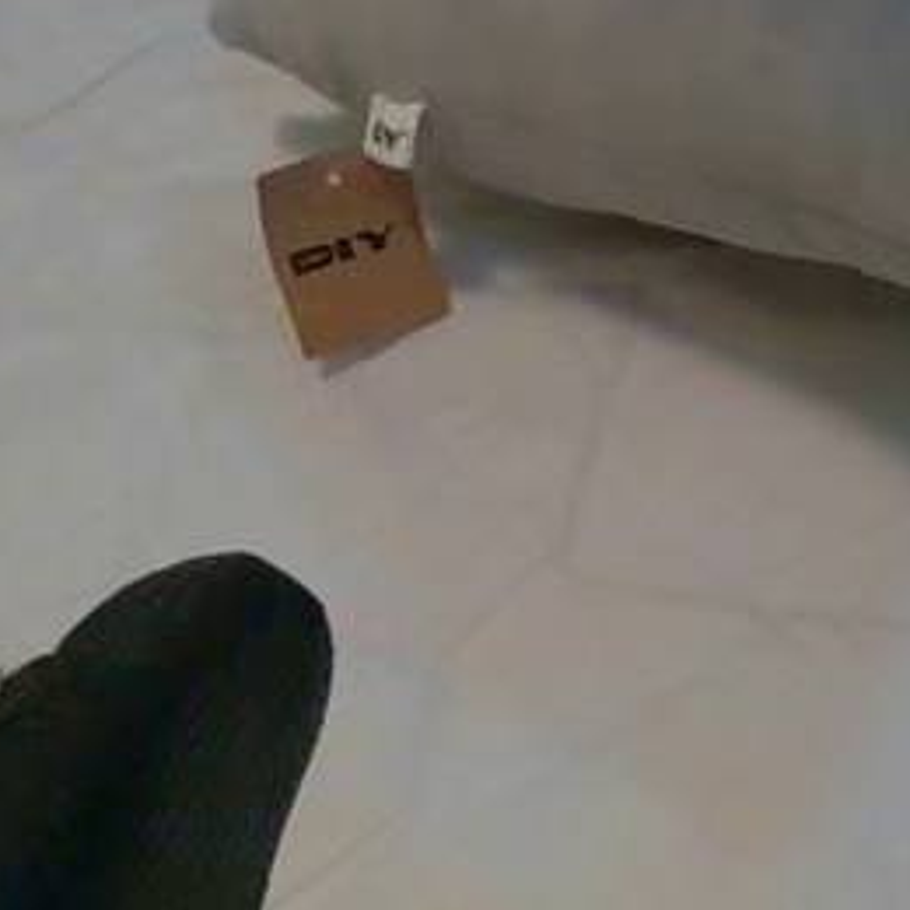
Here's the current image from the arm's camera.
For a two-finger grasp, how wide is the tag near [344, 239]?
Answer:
Close to 3.6 cm.
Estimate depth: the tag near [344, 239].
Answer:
The camera is 33.2 cm from the tag near [344, 239].
